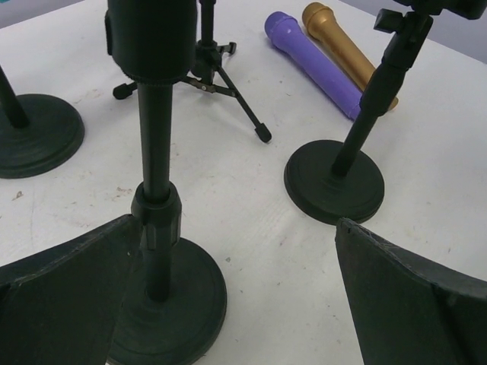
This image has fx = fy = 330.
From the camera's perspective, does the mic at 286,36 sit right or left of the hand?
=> right
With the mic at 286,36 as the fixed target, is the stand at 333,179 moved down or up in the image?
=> up
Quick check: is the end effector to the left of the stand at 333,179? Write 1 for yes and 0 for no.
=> 1
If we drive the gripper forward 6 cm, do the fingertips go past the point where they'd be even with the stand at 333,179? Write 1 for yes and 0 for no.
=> 0
